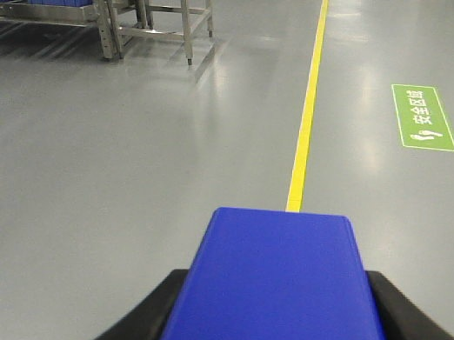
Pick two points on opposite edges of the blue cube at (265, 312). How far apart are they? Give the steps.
Real span ≈ 4.4 cm
Opposite edges: (171, 312), (377, 312)
Span in the image = 377 - 171 = 206 px
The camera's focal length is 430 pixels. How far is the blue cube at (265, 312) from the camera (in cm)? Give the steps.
Depth = focal length * real span / span in the image = 430 * 4.4 / 206 = 9.2 cm
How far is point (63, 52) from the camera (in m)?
2.882
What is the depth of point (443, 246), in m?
1.574
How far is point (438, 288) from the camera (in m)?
1.414
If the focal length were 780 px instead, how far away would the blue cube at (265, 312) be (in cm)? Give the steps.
Depth = focal length * real span / span in the image = 780 * 4.4 / 206 = 16.7 cm
